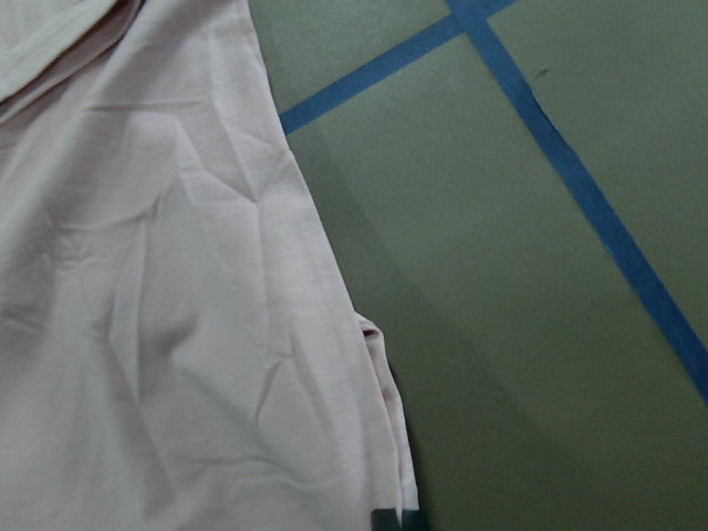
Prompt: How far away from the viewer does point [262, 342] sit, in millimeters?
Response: ~196 millimeters

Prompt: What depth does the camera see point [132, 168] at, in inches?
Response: ~8.7 inches

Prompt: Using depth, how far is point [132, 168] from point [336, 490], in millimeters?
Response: ~156 millimeters

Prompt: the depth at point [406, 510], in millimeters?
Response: ~176 millimeters

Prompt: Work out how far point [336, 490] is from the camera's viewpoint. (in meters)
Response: ~0.181 meters

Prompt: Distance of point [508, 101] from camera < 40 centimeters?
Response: yes

